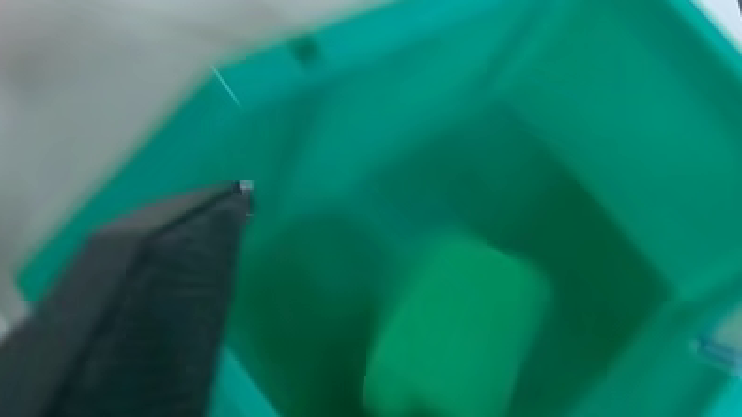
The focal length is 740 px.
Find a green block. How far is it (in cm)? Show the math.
Pixel: (455, 337)
Endpoints: (385, 310), (516, 376)
Span in the image = √((516 - 385)² + (376 - 310)²) = 147 px
Actual span ≈ 4.2 cm
Distance = focal length · actual span / span in the image = 740 · 4.2 / 147 = 21.1 cm
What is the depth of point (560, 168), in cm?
30.1
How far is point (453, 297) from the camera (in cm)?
21.5
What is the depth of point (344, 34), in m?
0.180
